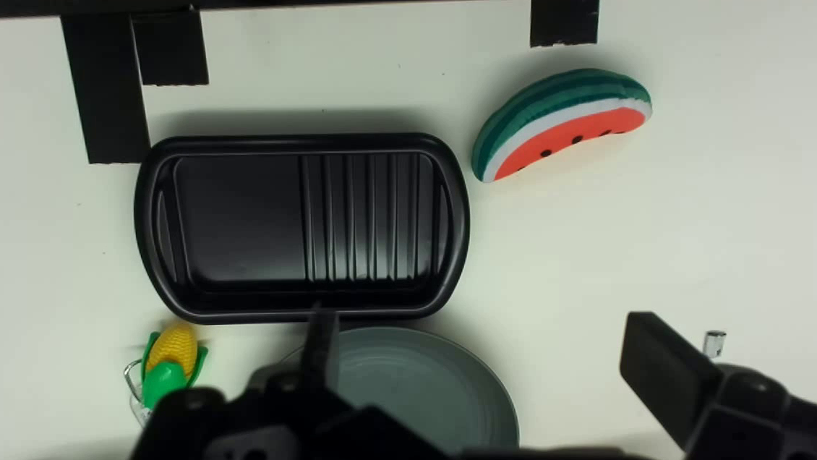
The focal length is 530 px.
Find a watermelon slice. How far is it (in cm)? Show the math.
Location: (587, 103)
Opposite edges: (542, 80), (566, 146)
Span in pixels = sqrt((566 - 542)^2 + (146 - 80)^2) = 70 px
True span ≈ 5.1 cm
Distance = focal length * true span / span in pixels = 530 * 5.1 / 70 = 38.6 cm
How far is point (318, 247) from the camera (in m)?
0.443
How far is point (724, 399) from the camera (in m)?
0.109
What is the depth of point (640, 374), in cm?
14.8
